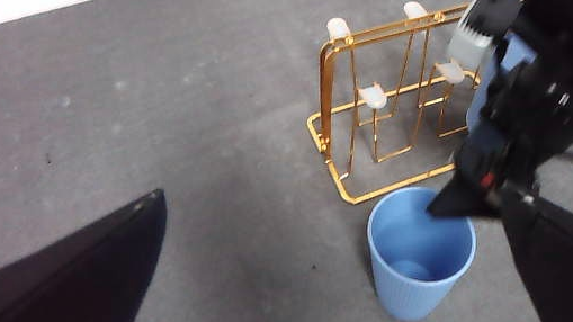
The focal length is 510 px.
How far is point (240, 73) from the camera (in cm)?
67.1
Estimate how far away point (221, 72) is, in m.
0.673
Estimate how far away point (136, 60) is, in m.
0.689
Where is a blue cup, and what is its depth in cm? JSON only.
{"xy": [421, 253], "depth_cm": 47.7}
